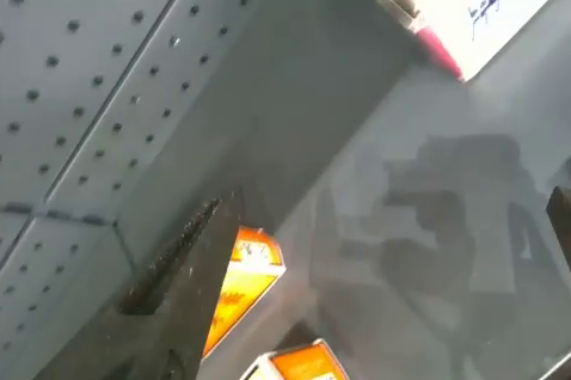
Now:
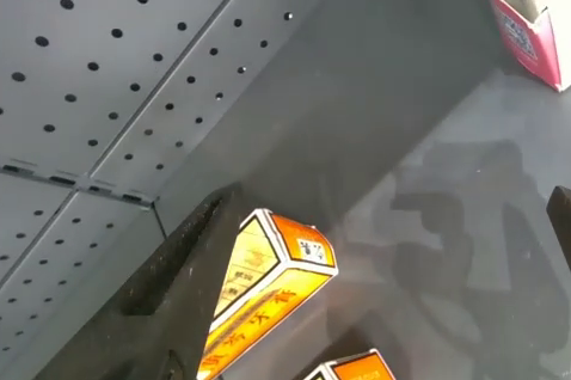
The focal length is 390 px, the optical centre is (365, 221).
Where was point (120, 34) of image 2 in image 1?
[56, 60]
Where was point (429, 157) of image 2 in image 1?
[359, 152]
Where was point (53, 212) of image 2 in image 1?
[12, 239]
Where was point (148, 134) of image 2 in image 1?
[100, 156]
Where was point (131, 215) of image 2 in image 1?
[95, 236]
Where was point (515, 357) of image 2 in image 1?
[444, 332]
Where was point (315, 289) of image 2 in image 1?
[265, 289]
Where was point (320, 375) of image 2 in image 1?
[258, 366]
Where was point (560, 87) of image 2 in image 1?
[465, 77]
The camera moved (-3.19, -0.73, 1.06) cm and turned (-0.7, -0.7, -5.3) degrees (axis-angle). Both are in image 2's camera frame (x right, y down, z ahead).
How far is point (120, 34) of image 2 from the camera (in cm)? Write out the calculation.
Match in image 1: (56, 60)
Lens distortion: small
Corrected for the turn = (56, 60) rotated by (0.7, 0.7, 5.3) degrees = (78, 28)
Parallax in x = 78 - 120 = -42 px
Pixels from centre = 78 - 365 = -287 px
Depth = (focal length · move right - pixels from centre · move ahead) / parallax = (390 · (-3.19) - (-287) · 1.06) / (-42) = (-1244.1 - (-304.22)) / (-42) = -939.88 / (-42) = 22.4 cm
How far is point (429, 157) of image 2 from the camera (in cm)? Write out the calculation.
Match in image 1: (359, 152)
Lens distortion: small
Corrected for the turn = (359, 152) rotated by (0.7, 0.7, 5.3) degrees = (370, 147)
Parallax in x = 370 - 429 = -59 px
Pixels from centre = 370 - 365 = 5 px
Depth = (focal length · move right - pixels from centre · move ahead) / parallax = (390 · (-3.19) - 5 · 1.06) / (-59) = (-1244.1 - 5.3) / (-59) = -1249.4 / (-59) = 21.2 cm
